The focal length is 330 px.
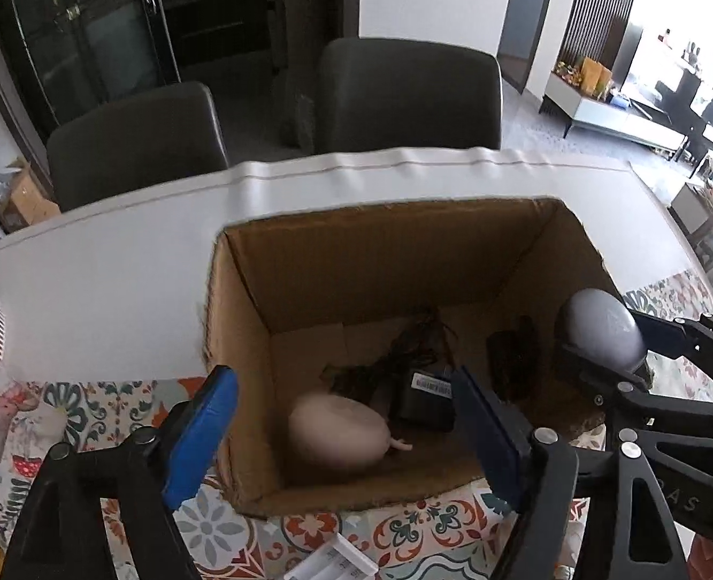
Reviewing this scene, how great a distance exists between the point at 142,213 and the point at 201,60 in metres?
2.939

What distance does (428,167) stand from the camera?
1.455 ft

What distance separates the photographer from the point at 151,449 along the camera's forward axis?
0.065 metres

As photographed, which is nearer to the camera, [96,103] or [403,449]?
[403,449]

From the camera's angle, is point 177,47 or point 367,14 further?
point 177,47

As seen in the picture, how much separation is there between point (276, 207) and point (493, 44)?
1.304 m

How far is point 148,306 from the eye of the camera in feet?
1.031

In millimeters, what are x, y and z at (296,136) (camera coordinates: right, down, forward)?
(-303, -784, 1539)

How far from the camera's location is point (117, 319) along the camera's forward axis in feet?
0.992

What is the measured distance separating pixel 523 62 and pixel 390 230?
159.61 inches

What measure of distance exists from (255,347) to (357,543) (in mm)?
183

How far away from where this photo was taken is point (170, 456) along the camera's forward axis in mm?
64

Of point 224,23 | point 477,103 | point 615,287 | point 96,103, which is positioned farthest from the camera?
point 224,23

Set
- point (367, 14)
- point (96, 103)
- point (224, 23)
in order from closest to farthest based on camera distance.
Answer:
point (367, 14) < point (96, 103) < point (224, 23)

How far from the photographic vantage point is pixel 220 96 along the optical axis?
1.947 meters

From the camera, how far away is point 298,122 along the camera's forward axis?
1.462 meters

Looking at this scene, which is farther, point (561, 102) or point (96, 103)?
point (561, 102)

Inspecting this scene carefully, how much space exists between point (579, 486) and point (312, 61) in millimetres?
1555

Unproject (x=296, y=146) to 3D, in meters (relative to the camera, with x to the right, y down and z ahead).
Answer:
(-0.309, -0.749, 1.586)

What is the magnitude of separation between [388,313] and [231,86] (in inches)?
99.79

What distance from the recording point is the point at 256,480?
0.479 ft

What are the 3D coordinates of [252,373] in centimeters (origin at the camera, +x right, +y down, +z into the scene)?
(-6.7, 5.4, 20.0)

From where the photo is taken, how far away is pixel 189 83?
381 mm
